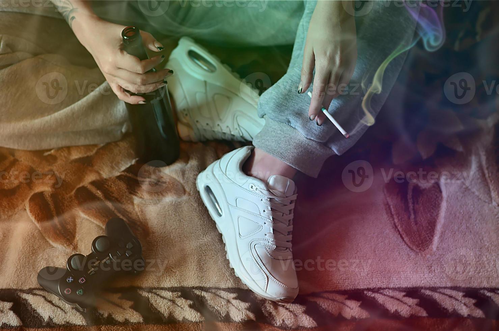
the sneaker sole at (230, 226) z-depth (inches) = 27
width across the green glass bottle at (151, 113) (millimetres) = 70
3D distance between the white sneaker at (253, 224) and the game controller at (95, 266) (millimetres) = 239
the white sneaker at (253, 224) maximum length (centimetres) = 25
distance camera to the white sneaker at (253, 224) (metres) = 0.66
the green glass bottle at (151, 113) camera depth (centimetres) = 69
